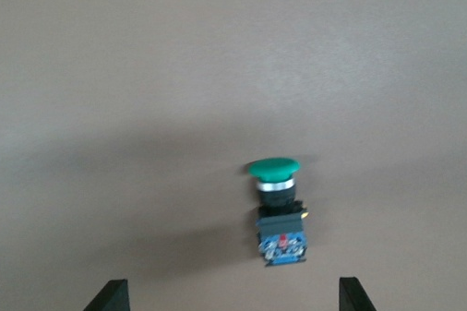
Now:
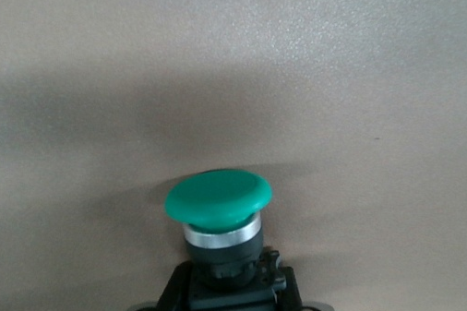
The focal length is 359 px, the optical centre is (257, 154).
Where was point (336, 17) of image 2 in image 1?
[339, 80]
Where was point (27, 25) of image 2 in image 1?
[193, 85]
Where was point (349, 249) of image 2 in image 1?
[349, 201]
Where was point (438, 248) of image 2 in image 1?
[399, 201]
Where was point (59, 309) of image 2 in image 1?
[194, 231]
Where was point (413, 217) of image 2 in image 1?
[384, 183]
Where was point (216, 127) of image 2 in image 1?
[280, 134]
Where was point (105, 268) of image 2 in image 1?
[220, 208]
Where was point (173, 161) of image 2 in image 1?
[258, 151]
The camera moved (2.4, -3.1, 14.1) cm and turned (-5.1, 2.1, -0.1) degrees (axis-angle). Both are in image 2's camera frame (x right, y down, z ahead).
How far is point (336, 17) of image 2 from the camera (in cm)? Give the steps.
Match in image 1: (339, 80)
Lens distortion: small
With the camera's turn undone = (339, 80) rotated by (5.1, -2.1, 0.1) degrees = (327, 47)
Disparity in y = 47 - 17 = 30 px
Pixels from centre = 47 - 154 = -107 px
Depth = (focal length · move down - pixels from centre · move ahead) / disparity = (359 · (-3.1) - (-107) · 14.1) / 30 = (-1112.9 - (-1508.7)) / 30 = 395.8 / 30 = 13.2 cm
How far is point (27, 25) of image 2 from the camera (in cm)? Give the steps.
Match in image 1: (193, 85)
Lens distortion: small
With the camera's turn undone = (193, 85) rotated by (5.1, -2.1, 0.1) degrees = (178, 50)
Disparity in x = 178 - 27 = 151 px
Pixels from centre = 178 - 257 = -79 px
Depth = (focal length · move right - pixels from centre · move ahead) / disparity = (359 · 2.4 - (-79) · 14.1) / 151 = (861.6 - (-1113.9)) / 151 = 1975.5 / 151 = 13.1 cm
